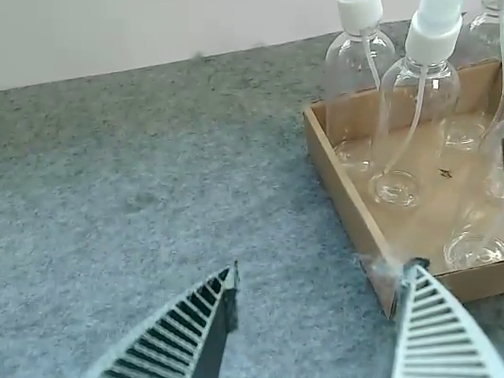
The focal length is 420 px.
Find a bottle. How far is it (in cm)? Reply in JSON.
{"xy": [419, 90], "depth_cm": 22.0}
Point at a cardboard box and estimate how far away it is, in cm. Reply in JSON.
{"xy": [419, 232], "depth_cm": 26.4}
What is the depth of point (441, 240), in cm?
25.8
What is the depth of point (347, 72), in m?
0.251
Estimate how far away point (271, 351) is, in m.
0.229
